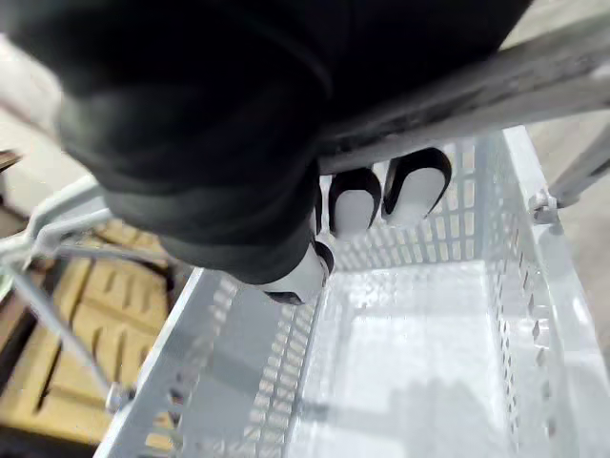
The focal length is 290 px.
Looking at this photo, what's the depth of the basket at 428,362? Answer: Depth: 31.0 cm.
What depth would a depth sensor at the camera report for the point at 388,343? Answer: It's roughly 34.1 cm from the lens.
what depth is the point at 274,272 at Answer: About 8.2 cm.
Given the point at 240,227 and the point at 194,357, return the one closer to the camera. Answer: The point at 240,227 is in front.
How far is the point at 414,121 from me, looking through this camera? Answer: 6.7 cm or so.
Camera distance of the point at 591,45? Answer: The camera is 4.9 cm from the point at 591,45.
